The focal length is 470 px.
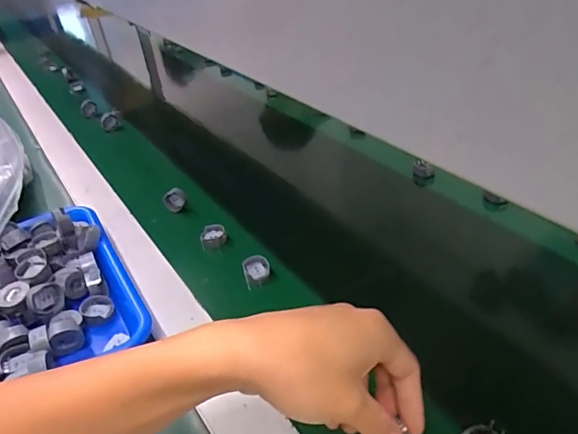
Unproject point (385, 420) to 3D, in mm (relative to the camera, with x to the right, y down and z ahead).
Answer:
(58, 122, 285)

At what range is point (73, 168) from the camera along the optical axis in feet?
2.54

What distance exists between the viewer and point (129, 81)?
1.98 meters

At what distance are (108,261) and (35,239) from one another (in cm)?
8.9

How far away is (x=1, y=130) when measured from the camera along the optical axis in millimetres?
428

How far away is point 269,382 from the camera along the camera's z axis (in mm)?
252

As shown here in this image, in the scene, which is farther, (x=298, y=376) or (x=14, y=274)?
(x=14, y=274)

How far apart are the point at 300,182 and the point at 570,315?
96.7 centimetres

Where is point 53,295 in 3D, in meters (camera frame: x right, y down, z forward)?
(-0.210, 0.070, 0.422)

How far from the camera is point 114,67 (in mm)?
1936

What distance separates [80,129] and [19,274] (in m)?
0.48

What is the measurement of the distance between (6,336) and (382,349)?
1.007 feet

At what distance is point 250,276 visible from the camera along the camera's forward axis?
0.47 m

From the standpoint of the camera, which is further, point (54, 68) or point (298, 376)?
point (54, 68)

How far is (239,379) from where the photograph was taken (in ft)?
0.84

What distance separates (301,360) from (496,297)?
0.81 m

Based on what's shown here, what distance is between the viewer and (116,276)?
45.9cm

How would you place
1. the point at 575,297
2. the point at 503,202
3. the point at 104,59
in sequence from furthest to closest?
the point at 104,59 → the point at 575,297 → the point at 503,202

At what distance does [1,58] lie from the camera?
3.579 ft

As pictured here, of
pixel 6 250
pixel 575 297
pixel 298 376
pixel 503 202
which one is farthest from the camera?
pixel 575 297

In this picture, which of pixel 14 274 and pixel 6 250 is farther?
pixel 6 250

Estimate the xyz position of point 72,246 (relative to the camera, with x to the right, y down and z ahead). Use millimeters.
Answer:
(-224, 31, 490)

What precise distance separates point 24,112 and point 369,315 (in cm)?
82.4
